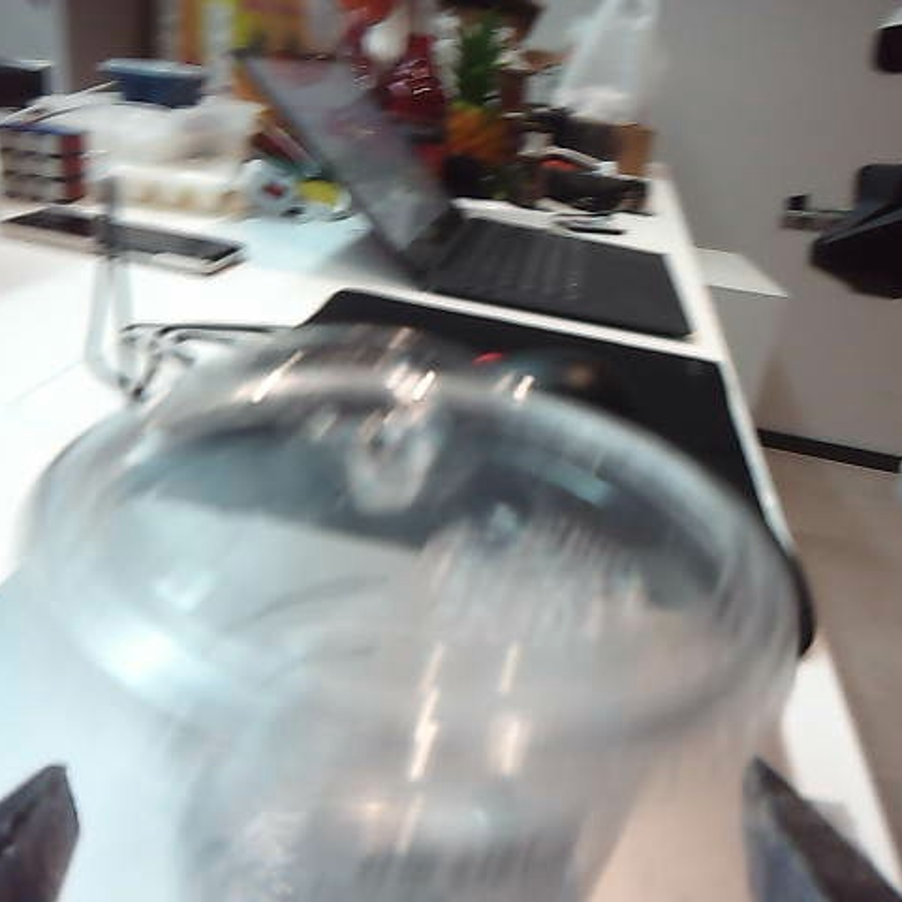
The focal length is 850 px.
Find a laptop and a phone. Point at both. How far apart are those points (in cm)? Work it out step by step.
Laptop: pixel (502, 264), depth ≈ 75.9 cm
Phone: pixel (64, 226), depth ≈ 64.6 cm
Difference in the image plane ≈ 33.2 cm
Depth difference = 75.9 − 64.6 = 11.3 cm
Straight-line distance = √(difference in the image plane² + depth difference²) = √(33.2² + 11.3²) = 35.1 cm
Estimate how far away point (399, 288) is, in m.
0.681
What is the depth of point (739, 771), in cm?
23.4
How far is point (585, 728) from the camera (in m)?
0.239
